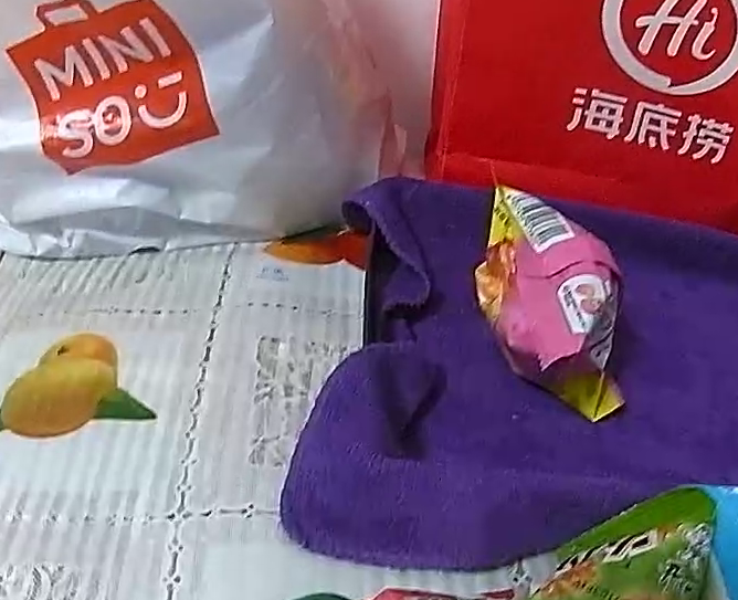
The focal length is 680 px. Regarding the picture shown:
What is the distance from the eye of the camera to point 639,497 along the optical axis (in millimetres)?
205

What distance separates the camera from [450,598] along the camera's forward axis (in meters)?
0.189

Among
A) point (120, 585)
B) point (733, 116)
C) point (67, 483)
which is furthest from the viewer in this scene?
point (733, 116)

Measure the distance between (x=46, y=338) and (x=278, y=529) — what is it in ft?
0.540

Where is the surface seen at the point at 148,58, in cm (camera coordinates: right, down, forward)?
(-10.3, -12.1, 29.9)

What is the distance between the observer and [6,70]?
0.294 metres

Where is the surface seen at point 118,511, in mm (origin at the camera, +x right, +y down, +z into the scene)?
(-94, 73, 231)

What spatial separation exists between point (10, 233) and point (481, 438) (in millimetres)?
288

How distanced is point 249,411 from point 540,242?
136 mm

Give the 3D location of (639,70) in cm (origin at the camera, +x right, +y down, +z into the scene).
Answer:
(13.8, -13.3, 33.5)

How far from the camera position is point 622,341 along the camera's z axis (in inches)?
12.72

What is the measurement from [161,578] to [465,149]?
0.897 ft

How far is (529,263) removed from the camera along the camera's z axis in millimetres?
263

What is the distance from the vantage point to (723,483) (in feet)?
0.822

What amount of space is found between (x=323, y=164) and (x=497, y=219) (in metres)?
0.103

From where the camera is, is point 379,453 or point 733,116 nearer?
point 379,453

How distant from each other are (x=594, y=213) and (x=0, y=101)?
0.323 metres

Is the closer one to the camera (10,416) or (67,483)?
(67,483)

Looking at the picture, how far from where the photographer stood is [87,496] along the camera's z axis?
9.25 inches

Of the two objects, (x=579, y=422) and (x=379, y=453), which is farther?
(x=579, y=422)

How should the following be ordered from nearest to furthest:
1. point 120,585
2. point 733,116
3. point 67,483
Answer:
point 120,585 → point 67,483 → point 733,116

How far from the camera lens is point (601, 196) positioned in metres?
0.381

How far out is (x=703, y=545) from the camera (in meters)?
0.160
